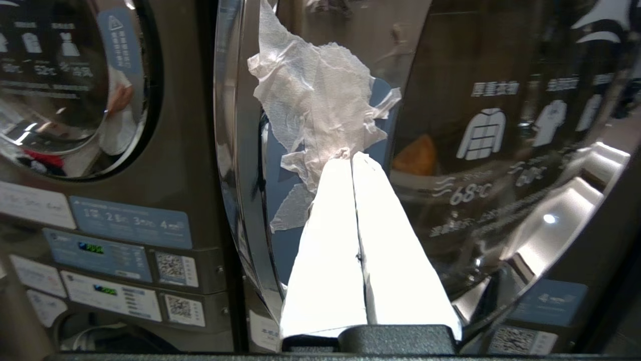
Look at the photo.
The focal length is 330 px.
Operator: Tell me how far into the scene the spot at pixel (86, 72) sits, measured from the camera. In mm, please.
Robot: About 582 mm.
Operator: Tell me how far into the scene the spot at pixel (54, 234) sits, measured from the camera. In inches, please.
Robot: Maybe 30.6 in.
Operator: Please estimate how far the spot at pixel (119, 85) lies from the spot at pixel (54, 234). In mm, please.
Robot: Approximately 457 mm.
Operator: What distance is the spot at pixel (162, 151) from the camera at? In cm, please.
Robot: It's 61.5 cm away.
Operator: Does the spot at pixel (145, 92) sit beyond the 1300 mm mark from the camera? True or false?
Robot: false
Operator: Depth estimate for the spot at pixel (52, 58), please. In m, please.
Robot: Roughly 0.586 m from the viewpoint.
